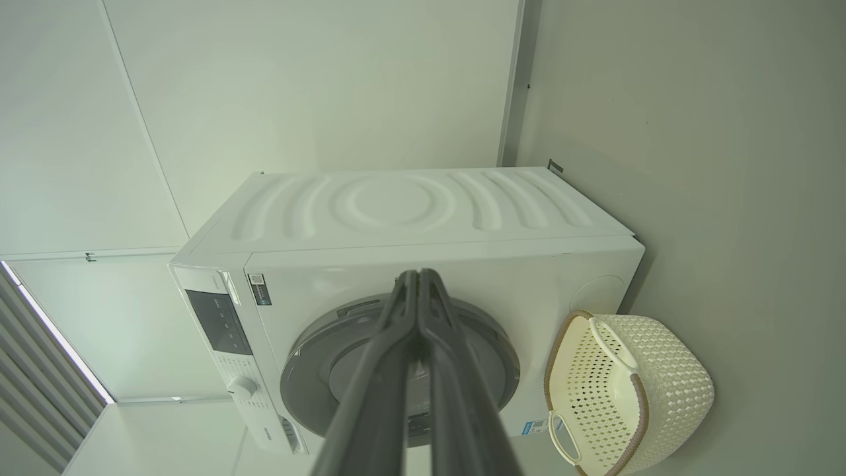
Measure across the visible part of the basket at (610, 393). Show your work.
Real size ≈ 31.5 cm
Endpoints: (545, 393), (714, 393)
Size in pixels = 714 − 545 = 169 px
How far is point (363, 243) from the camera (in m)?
0.553
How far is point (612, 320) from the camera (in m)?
0.537
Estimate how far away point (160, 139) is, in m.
1.001
